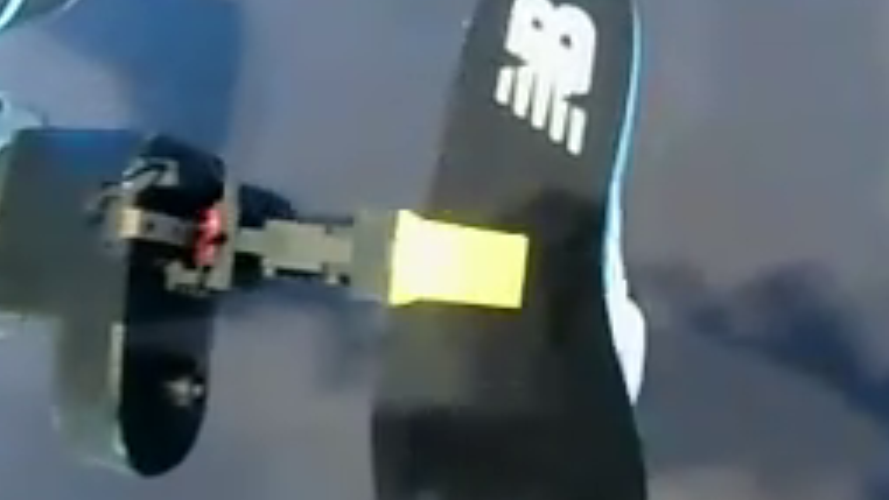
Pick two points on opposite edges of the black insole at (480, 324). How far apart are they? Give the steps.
Physical size ≈ 6.7 cm
Endpoints: (391, 326), (608, 322)
Apparent size = √((608 − 391)² + (326 − 322)²) = 217 px
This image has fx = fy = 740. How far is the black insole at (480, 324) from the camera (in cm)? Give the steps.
Depth = focal length × physical size / apparent size = 740 × 6.7 / 217 = 22.8 cm
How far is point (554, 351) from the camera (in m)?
0.223
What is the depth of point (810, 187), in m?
0.449
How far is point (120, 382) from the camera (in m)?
0.200
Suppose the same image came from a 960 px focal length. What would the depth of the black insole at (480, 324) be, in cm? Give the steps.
Depth = focal length × physical size / apparent size = 960 × 6.7 / 217 = 29.6 cm
